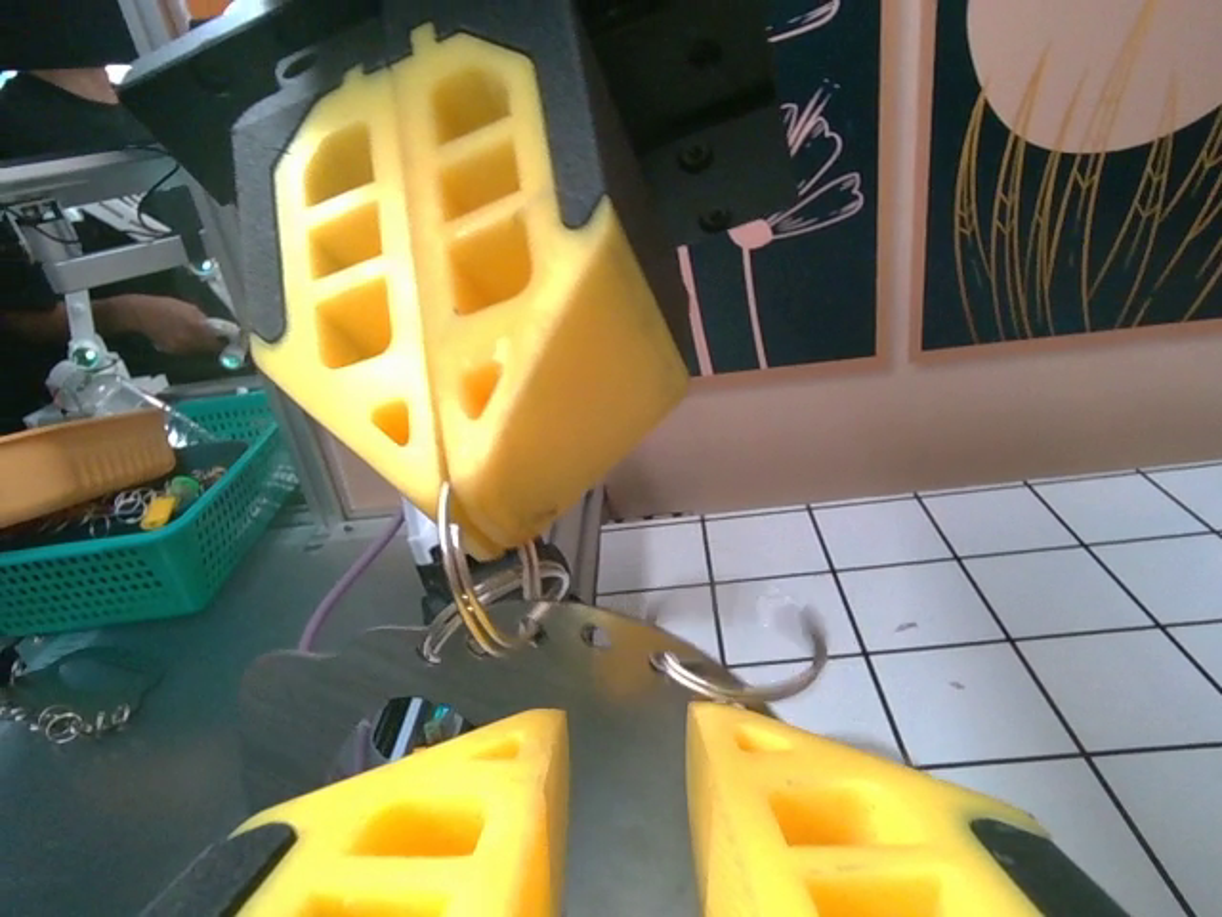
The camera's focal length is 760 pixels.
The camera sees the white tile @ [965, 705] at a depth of 0.48 m.
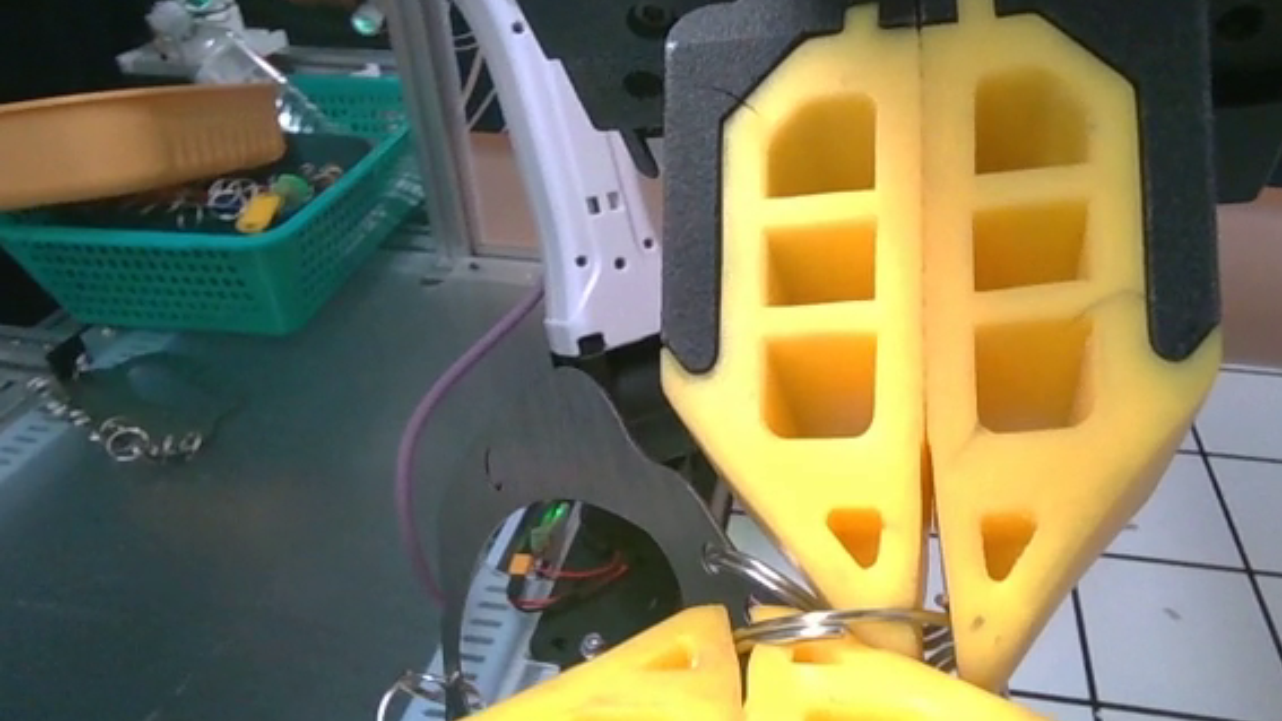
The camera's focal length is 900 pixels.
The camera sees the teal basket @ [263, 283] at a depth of 0.65 m.
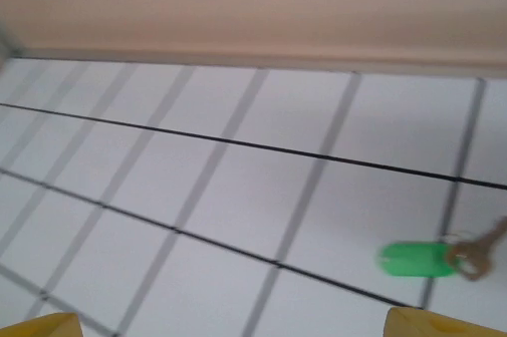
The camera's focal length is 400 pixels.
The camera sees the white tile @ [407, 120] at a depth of 0.32 m.
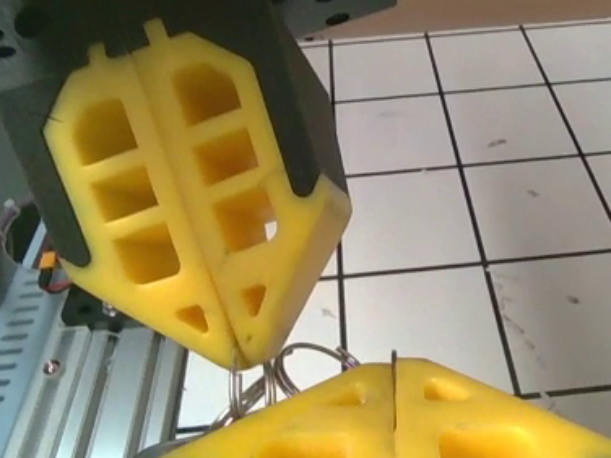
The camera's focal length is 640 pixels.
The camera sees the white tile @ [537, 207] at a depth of 0.48 m.
